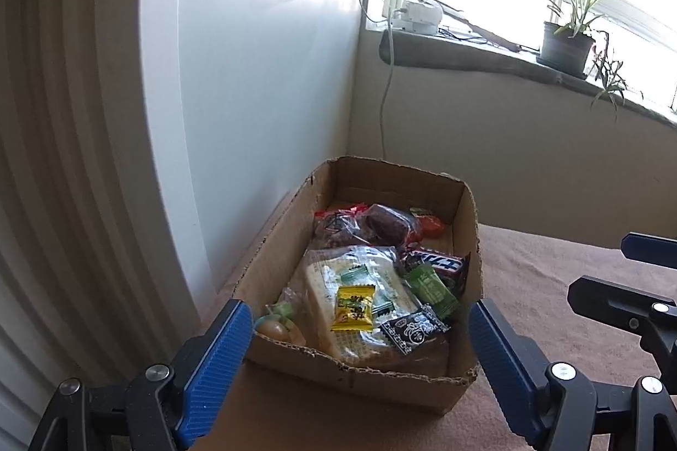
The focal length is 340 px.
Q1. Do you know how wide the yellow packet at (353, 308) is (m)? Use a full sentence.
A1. The true width of the yellow packet at (353, 308) is 0.026m.

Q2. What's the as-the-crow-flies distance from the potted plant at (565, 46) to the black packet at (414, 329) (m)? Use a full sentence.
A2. Going straight from the potted plant to the black packet at (414, 329) covers 0.773m.

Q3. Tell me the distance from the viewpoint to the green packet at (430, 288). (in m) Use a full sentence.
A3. The green packet at (430, 288) appears at a camera distance of 0.261m.

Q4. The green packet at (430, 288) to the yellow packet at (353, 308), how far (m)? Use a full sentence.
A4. The Euclidean distance from the green packet at (430, 288) to the yellow packet at (353, 308) measures 0.070m.

